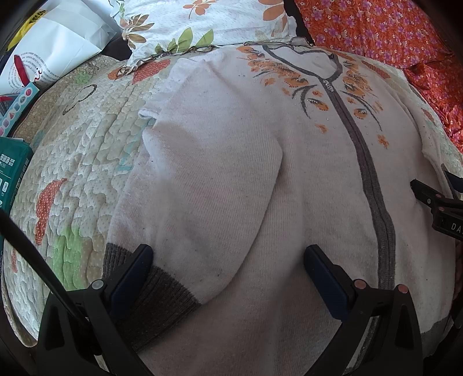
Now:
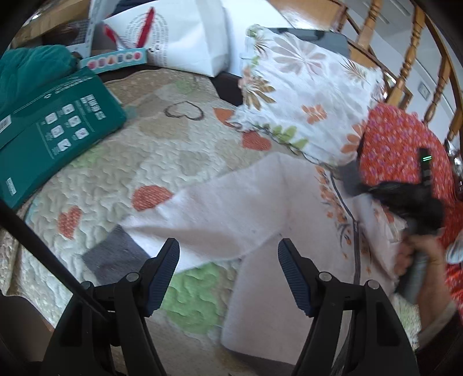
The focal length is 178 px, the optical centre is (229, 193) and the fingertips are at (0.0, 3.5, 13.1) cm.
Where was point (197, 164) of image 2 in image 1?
[81, 134]
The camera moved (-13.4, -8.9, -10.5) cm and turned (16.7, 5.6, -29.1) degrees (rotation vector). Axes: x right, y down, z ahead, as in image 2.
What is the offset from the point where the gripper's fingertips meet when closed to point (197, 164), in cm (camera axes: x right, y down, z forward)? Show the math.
In image 1: (81, 134)
Lens distortion: too large to triangulate
Estimated depth ≈ 31.3 cm
Right of the camera ≈ -5.6 cm
Down from the camera ≈ -5.3 cm
From the fingertips = (right, down, depth) - fingertips = (-5.6, -5.3, 31.3) - (0.0, 3.5, 13.1) = (-5.6, -8.8, 18.2) cm
If I closed now, would that point be between the fingertips? no
